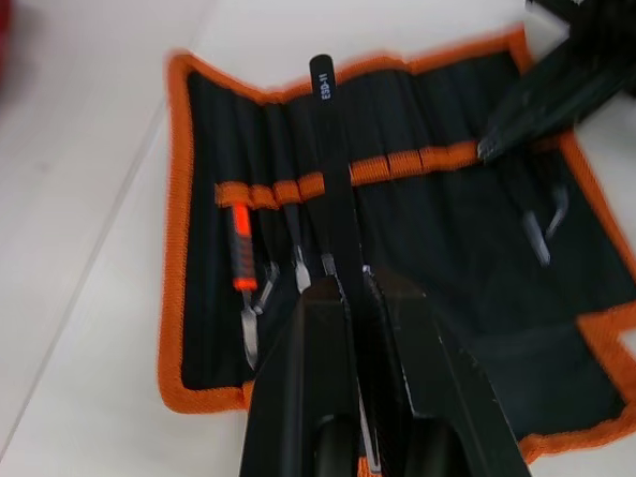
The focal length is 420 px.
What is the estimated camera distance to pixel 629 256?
0.18m

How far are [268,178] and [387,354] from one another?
0.543 feet

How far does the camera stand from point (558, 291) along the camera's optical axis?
0.18 m

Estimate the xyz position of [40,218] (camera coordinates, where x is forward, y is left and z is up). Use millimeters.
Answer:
(245, 163, 12)

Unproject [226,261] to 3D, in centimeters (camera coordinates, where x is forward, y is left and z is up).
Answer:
(19.6, 4.2, -1.0)

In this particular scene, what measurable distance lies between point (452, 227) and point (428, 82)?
3.56 inches

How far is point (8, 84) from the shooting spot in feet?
0.97

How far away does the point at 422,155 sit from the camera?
215 millimetres

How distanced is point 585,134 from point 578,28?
49 mm

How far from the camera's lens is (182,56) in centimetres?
21.3

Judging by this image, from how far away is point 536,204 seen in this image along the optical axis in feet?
0.65

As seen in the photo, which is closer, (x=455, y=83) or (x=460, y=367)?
(x=460, y=367)

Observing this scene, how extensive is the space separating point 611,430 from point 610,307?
54mm

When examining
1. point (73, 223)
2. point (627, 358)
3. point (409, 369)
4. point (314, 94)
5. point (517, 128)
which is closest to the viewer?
point (409, 369)

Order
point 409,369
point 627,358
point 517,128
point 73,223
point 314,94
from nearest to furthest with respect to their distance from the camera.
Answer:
point 409,369 → point 314,94 → point 627,358 → point 517,128 → point 73,223

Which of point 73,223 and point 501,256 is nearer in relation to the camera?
point 501,256

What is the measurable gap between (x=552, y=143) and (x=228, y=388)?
19.1cm

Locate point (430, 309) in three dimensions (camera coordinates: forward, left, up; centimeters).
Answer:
(7.5, -2.0, -1.3)

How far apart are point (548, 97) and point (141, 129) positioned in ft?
0.74

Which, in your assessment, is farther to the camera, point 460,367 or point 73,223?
point 73,223

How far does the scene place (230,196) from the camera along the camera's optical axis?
0.20 m

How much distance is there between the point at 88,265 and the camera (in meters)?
0.23

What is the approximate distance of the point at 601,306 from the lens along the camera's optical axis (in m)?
0.17
